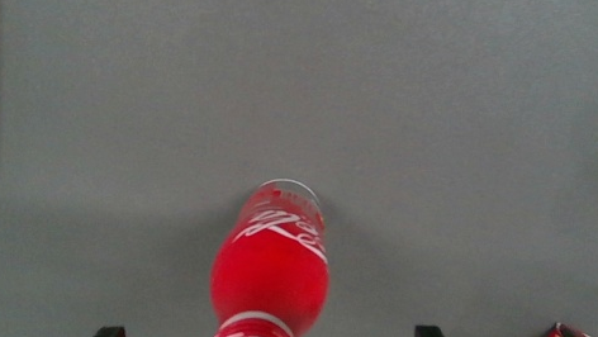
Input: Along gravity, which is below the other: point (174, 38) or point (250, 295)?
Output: Point (174, 38)
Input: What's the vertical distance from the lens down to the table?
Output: Roughly 31.2 cm
